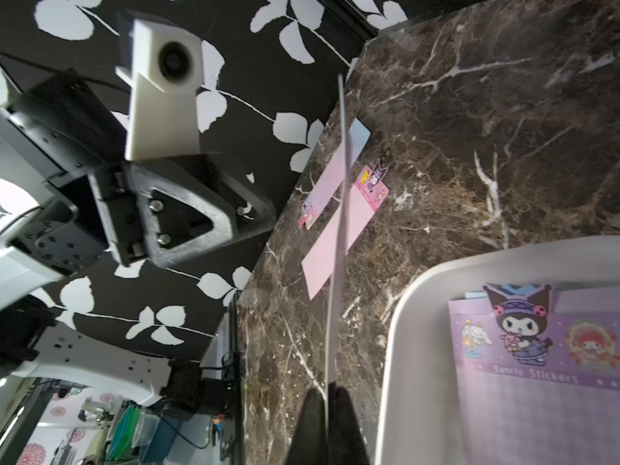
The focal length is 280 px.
Input: which is deeper the surface at (x=422, y=271) or the surface at (x=522, y=201)
Output: surface at (x=422, y=271)
Input: which is deeper the surface at (x=211, y=206) or the surface at (x=335, y=198)
Output: surface at (x=335, y=198)
Input: which is deeper the surface at (x=137, y=150) or the surface at (x=274, y=37)
Output: surface at (x=274, y=37)
Input: From where this photo was taken, how far away is the surface at (x=320, y=135)? Use millimetres. Just the number.
Output: 677
Input: distance the surface at (x=320, y=135) and the surface at (x=211, y=206)
Use millimetres. Just the number.
Output: 545
Input: Measure the surface at (x=335, y=198) to the surface at (x=137, y=150), straight line. Use millimetres. Just the number.
Output: 354
